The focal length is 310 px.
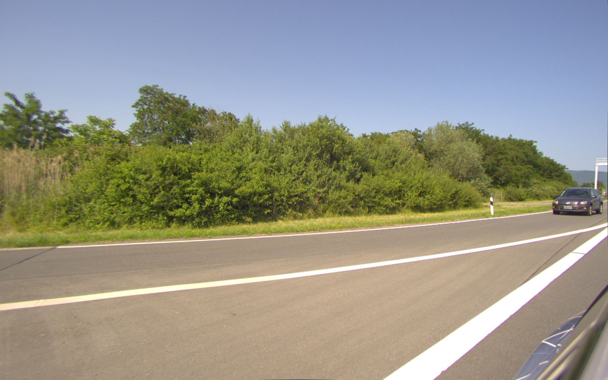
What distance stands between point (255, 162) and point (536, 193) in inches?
2289

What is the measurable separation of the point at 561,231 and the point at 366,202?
33.7 ft

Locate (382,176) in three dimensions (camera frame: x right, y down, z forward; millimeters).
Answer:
(5900, -688, 22410)

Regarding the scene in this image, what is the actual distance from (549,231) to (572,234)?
3.50 feet

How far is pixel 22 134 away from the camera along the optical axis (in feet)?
82.2

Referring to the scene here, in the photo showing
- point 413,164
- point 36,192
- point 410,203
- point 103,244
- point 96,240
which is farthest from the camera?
point 413,164

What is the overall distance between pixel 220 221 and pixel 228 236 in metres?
3.61

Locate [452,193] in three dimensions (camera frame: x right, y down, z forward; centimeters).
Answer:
(1259, 57, 2595)

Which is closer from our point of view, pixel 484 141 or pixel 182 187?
pixel 182 187

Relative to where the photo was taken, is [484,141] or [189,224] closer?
[189,224]

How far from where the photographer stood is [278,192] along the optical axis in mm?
16942

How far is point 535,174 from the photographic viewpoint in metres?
62.3

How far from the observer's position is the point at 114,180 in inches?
512

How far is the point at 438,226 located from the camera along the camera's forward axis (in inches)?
507

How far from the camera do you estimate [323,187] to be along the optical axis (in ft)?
64.5

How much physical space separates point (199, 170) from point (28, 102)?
22.9 metres

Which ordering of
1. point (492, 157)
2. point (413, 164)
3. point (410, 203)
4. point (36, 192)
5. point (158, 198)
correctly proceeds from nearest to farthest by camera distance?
point (158, 198), point (36, 192), point (410, 203), point (413, 164), point (492, 157)

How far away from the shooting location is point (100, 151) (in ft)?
60.4

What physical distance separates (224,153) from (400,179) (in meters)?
12.3

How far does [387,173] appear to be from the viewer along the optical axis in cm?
2379

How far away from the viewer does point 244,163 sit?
60.0ft

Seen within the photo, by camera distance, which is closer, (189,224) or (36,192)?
(189,224)

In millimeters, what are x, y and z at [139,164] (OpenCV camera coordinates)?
(-6904, -910, 13488)
